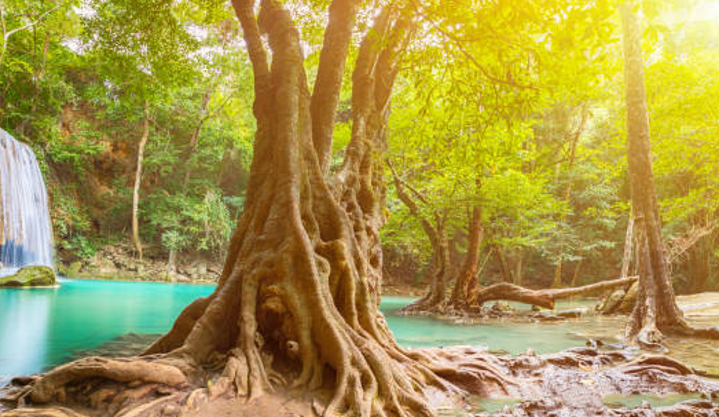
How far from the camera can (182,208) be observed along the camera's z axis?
25.1 meters

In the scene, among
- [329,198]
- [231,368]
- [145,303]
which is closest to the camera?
[231,368]

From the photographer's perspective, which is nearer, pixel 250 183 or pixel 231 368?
pixel 231 368

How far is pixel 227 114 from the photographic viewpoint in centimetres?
2522

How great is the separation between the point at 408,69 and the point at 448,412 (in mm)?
3961

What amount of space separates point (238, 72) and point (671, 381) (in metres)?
21.4

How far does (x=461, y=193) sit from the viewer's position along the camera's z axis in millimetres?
12732

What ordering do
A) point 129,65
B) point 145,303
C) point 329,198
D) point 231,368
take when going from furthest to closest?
point 145,303, point 129,65, point 329,198, point 231,368

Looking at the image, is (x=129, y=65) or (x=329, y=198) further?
(x=129, y=65)

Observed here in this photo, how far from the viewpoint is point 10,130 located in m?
20.6

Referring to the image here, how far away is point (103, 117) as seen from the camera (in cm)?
2463

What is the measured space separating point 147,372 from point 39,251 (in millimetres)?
20069

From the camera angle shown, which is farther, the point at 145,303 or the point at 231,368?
the point at 145,303

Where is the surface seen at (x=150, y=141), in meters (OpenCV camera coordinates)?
(-12.84, -4.13, 25.96)

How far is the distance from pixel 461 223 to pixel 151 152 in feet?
65.5

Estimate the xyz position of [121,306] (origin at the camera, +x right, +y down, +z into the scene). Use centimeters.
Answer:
(-703, 288, 1257)

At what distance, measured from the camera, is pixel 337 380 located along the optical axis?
3.41 metres

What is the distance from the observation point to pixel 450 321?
12.2 m

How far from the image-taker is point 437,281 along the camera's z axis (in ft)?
46.0

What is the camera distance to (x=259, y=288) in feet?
13.0

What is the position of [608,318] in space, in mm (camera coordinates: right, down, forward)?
(6878, 3042, 12607)

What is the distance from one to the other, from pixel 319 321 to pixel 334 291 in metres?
0.69

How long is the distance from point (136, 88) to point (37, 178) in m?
15.0
